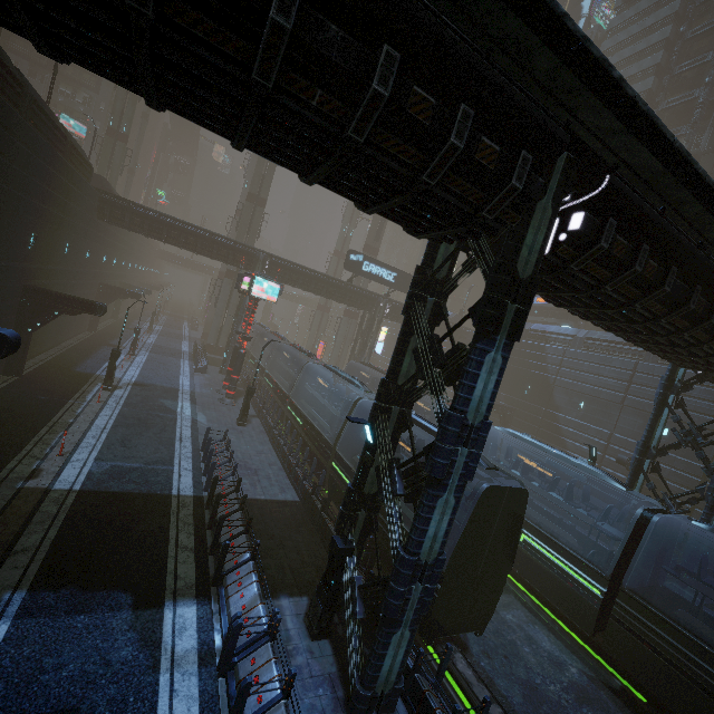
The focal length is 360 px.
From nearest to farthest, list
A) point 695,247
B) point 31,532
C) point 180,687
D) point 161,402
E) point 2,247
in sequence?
point 180,687
point 695,247
point 31,532
point 2,247
point 161,402

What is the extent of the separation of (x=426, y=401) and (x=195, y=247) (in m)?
33.6

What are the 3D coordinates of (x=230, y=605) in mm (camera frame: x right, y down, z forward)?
(-3106, 6089, 8758)

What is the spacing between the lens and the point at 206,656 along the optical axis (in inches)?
304

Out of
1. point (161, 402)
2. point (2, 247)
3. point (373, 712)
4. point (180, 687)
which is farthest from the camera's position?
point (161, 402)

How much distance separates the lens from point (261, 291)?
81.5 feet

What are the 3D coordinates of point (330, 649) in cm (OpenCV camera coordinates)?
(-64, 720, 878)

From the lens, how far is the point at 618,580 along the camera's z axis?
12312mm

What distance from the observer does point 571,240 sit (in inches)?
278

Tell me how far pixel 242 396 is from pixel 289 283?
12493 millimetres

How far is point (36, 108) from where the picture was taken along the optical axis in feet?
53.1

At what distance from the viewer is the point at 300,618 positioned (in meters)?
9.41

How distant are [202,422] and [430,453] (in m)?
17.3

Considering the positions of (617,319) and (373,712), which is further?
(617,319)

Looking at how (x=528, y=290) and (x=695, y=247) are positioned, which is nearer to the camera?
(x=528, y=290)

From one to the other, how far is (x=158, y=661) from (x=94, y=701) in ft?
3.81

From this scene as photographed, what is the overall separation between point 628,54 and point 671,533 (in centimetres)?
6055

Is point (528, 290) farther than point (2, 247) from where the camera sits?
No

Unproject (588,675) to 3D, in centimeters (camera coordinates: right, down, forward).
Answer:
(779, 1071, 1201)

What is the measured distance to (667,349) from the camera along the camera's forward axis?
12.0 metres

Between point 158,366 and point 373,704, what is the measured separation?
28904mm

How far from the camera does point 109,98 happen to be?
186 ft

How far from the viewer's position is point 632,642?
1121 centimetres
